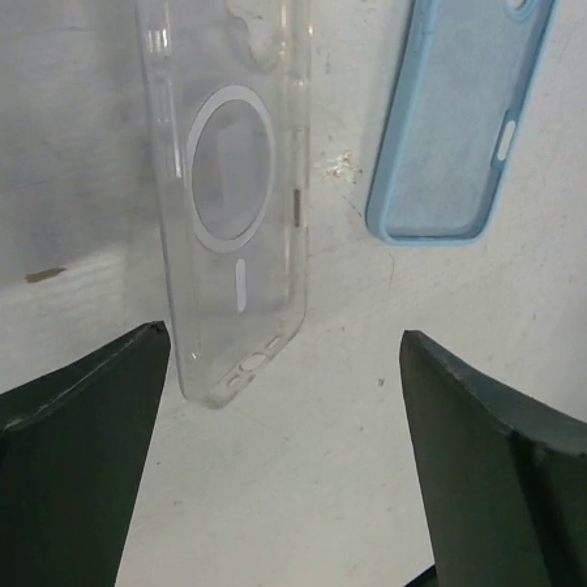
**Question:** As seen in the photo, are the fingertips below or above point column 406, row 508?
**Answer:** above

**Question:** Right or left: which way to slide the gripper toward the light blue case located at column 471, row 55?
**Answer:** right

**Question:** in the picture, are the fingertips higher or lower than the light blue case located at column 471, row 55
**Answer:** lower

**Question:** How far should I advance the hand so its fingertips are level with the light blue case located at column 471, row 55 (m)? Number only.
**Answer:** 0.142

